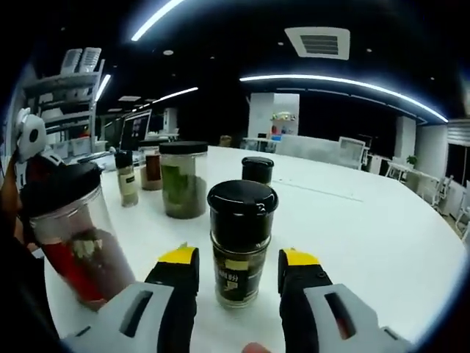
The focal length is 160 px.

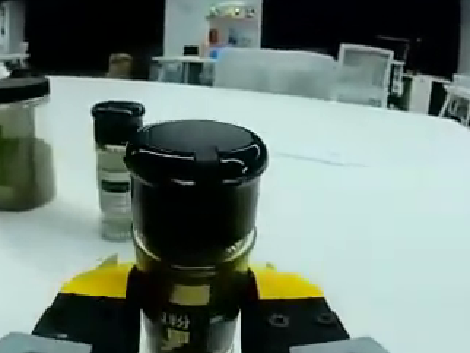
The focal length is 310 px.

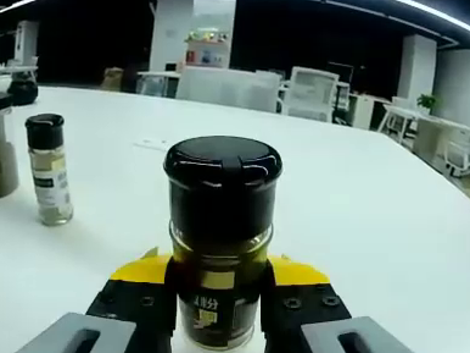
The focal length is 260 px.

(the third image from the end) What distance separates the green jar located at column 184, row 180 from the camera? approximately 0.23 meters
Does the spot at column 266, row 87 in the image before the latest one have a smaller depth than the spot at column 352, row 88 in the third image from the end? yes
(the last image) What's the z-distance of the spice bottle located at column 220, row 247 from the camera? approximately 0.08 meters
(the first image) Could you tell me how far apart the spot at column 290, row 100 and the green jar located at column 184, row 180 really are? approximately 4.16 meters
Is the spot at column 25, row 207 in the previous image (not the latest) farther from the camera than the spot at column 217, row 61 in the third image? no
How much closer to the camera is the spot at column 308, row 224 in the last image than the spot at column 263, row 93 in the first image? 4.56 meters
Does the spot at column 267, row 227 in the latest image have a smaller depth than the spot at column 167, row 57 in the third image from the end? yes
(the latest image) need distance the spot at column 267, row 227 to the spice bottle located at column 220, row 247 approximately 0.02 meters
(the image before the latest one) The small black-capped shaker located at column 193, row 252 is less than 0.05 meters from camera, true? no
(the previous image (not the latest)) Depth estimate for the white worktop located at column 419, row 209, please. approximately 0.32 meters
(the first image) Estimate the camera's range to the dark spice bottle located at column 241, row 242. approximately 0.08 meters
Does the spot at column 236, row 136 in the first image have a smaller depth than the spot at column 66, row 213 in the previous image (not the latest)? no
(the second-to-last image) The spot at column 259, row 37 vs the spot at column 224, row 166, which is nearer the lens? the spot at column 224, row 166
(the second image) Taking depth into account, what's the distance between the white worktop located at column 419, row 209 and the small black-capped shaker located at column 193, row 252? approximately 0.33 meters
